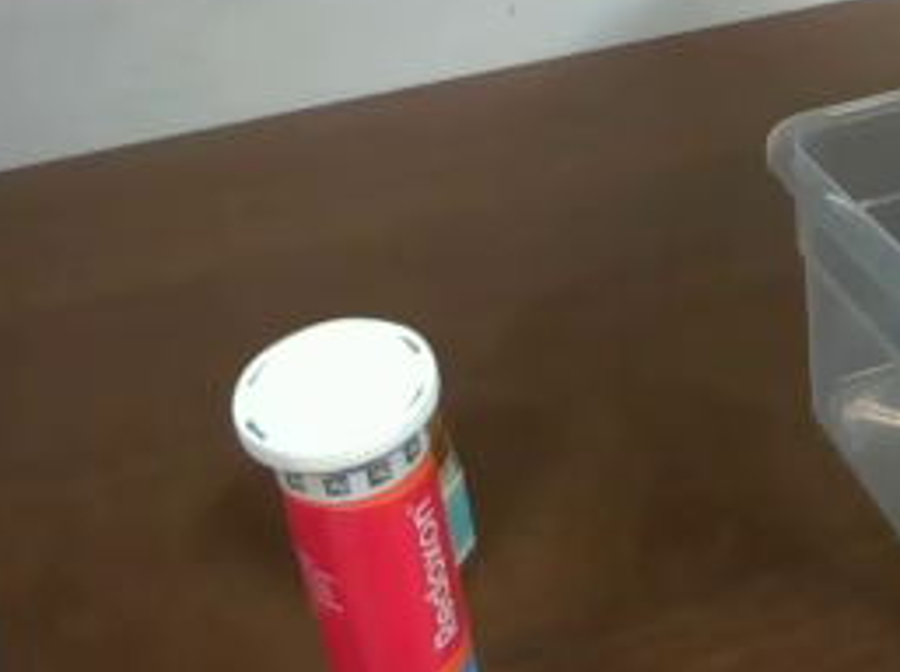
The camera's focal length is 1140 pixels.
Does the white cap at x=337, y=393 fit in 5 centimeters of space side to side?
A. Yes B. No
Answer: A. Yes
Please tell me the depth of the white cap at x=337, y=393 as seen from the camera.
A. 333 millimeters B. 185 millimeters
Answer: B. 185 millimeters
